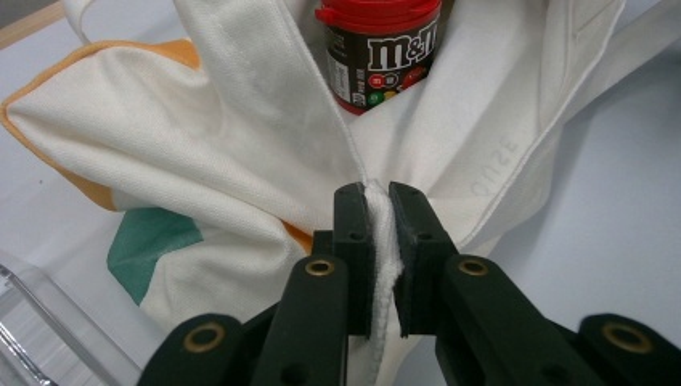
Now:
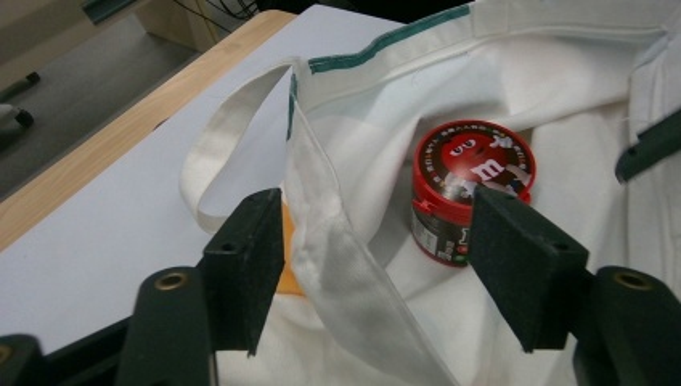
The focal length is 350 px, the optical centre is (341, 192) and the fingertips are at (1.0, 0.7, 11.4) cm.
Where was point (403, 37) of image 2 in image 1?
out of view
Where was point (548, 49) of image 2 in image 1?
out of view
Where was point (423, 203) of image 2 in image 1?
[325, 13]
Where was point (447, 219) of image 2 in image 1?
[349, 28]
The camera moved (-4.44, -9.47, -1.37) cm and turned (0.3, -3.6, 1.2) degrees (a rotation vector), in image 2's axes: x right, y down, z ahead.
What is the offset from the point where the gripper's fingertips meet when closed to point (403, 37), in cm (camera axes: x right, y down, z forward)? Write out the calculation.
In image 1: out of view, so can't triangulate
Estimated depth ≈ 26.6 cm
Right of the camera = (x - centre x) · depth / focal length = (403 - 341) · 26.6 / 350 = 4.7 cm
Down from the camera = (y - centre y) · depth / focal length = (37 - 192) · 26.6 / 350 = -11.8 cm
Offset = (right, down, depth) - fingertips = (4.7, -11.8, 26.6) - (1.0, 0.7, 11.4) = (3.7, -12.5, 15.2) cm
Between the fingers? no
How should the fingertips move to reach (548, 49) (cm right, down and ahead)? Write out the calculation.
In image 1: out of view, so can't triangulate
Estimated depth ≈ 25.9 cm
Right of the camera ≈ 15.5 cm
Down from the camera ≈ -10.7 cm
Offset = (right, down, depth) - fingertips = (15.5, -10.7, 25.9) - (1.0, 0.7, 11.4) = (14.5, -11.4, 14.5) cm
Between the fingers? no
